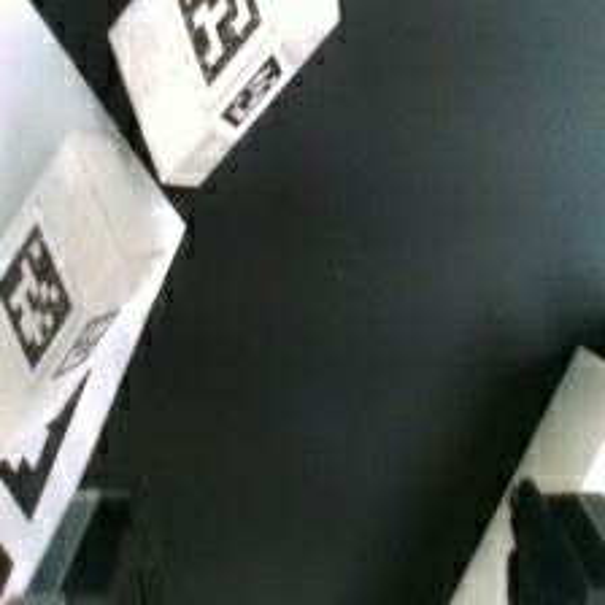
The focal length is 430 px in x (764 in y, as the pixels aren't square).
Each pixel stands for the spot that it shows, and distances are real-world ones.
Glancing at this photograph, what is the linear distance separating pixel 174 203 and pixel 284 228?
0.043 meters

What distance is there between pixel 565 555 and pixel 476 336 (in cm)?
8.4

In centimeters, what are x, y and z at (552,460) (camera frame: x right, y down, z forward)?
(7.8, 2.9, 13.6)

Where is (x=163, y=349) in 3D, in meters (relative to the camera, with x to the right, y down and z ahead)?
(-0.056, 0.011, 0.166)

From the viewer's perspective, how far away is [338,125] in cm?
15.3

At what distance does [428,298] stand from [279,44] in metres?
0.071

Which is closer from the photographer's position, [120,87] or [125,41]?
[125,41]

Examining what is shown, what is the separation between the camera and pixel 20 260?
137 millimetres

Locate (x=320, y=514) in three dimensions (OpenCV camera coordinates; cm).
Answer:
(0.5, 4.6, 16.2)

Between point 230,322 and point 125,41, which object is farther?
point 230,322

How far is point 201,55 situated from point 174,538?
10.6 cm

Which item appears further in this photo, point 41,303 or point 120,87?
point 120,87

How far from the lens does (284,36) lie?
12.4cm

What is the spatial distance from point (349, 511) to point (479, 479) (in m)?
0.047

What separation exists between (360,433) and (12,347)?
11.9 cm

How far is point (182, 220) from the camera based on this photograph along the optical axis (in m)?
0.162

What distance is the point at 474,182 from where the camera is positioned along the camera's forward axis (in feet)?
0.485

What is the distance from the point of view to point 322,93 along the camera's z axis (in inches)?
6.01

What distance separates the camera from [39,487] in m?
0.175

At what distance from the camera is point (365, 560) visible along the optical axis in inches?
6.31

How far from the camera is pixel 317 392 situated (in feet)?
0.522
